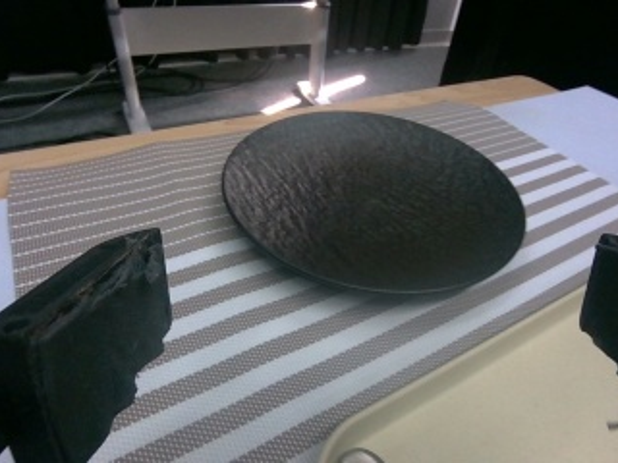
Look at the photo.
Prompt: Give the depth of point <309, 43> relative to the camera.
Response: ~68.4 in.

Prompt: What's the z-distance of point <101, 425> from the camera?
Response: ~2.7 in.

Prompt: Can you tell how far point <547, 164> is from the camera?
Response: ~14.9 in.

Prompt: What's the range from the camera to point <99, 332>?
Response: ~2.7 in.

Prompt: Depth to point <566, 431>, please.
Response: ~7.3 in.

Prompt: Figure out whether point <105, 280> or point <161, 136> is nearer the camera.
Response: Point <105, 280>.

